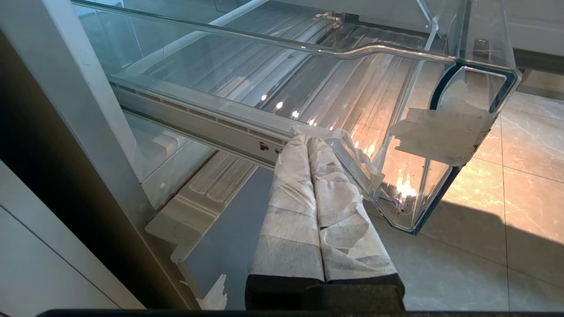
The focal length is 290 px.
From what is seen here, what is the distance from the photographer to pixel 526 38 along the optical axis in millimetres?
453

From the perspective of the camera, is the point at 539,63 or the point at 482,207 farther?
the point at 482,207

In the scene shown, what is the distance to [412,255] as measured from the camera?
1092mm

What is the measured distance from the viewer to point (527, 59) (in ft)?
1.54

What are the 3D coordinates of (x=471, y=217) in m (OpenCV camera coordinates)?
(0.802, 0.236, 1.214)

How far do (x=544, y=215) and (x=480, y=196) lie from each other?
0.823ft

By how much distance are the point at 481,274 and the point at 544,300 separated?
0.632 ft

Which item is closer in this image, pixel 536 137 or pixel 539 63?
pixel 539 63

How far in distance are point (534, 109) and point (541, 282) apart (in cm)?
115.9

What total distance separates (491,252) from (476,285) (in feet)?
0.56

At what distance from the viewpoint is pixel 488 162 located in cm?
143.2

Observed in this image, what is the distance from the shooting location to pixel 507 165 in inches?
55.96

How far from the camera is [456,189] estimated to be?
4.281 ft

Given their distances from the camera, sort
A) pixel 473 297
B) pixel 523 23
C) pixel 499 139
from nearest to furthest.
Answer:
pixel 523 23 < pixel 473 297 < pixel 499 139

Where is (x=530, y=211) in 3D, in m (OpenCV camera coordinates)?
(1.074, 0.218, 1.238)

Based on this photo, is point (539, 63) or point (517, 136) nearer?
point (539, 63)

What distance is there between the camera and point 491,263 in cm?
107.5

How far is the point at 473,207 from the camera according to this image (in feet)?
4.10

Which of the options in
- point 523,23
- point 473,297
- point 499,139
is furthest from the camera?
point 499,139

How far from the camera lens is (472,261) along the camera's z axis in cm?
107.8

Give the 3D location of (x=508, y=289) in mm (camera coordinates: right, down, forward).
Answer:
(798, 452, 1009)

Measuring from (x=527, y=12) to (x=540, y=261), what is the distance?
1077 mm

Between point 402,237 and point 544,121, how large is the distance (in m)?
1.26
